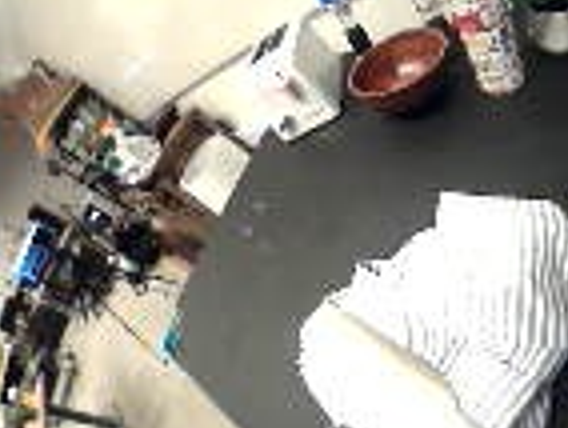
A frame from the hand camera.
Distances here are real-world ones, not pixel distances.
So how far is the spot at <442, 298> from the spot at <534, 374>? That's roughly 4.1 inches.
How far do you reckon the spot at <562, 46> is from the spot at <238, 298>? 26.8 inches or so.
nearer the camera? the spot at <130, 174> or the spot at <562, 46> That's the spot at <562, 46>.
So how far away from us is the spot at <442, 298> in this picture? The spot at <442, 298> sits about 9.8 inches away.
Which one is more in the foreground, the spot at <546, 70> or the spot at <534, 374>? I'd say the spot at <534, 374>.
